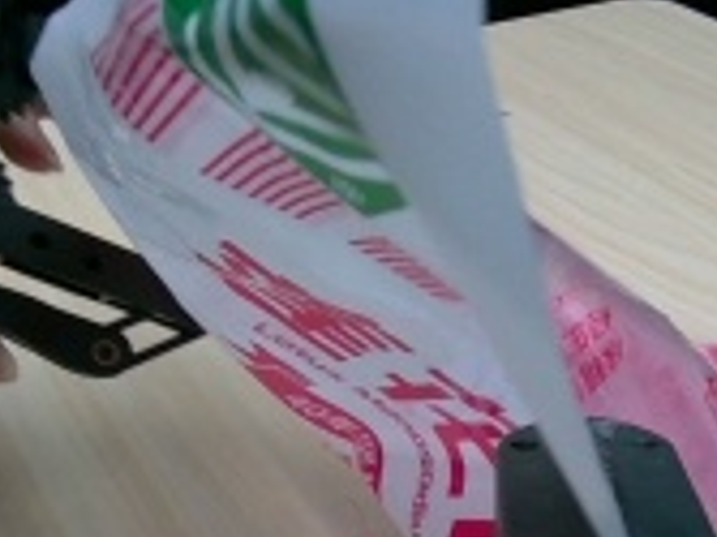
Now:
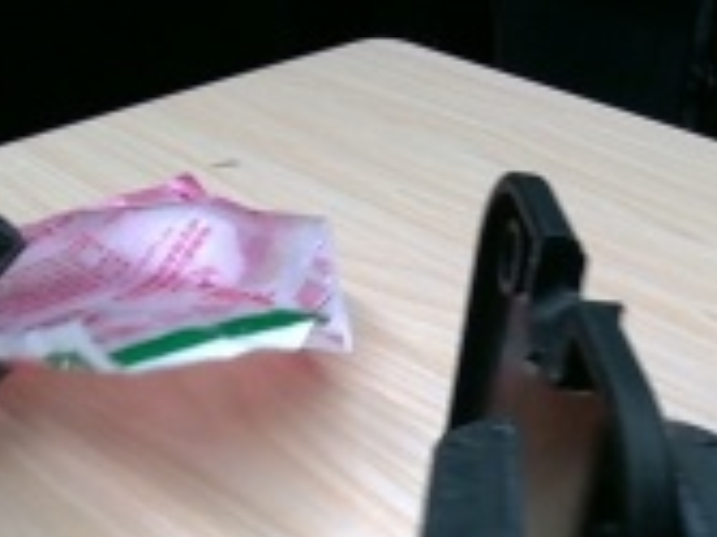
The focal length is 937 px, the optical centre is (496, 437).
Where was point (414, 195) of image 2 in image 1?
[696, 173]
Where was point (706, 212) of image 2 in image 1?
out of view
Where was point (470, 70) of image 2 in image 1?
out of view
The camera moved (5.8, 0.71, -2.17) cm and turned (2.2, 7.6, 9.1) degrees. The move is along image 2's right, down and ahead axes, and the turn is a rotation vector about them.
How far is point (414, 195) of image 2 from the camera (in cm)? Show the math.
In image 1: (696, 173)
Lens distortion: small
Without the rotation = (696, 173) rotated by (-2.2, -7.6, -9.1) degrees = (528, 198)
Disparity in x = 528 - 414 = 114 px
Pixels from centre = 528 - 496 = 32 px
Depth = (focal length · move right - pixels from centre · move ahead) / disparity = (937 · 5.8 - 32 · (-2.17)) / 114 = (5434.6 - (-69.44)) / 114 = 5504.04 / 114 = 48.3 cm
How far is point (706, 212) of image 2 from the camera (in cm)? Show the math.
In image 1: out of view, so can't triangulate
Estimated depth ≈ 47.2 cm
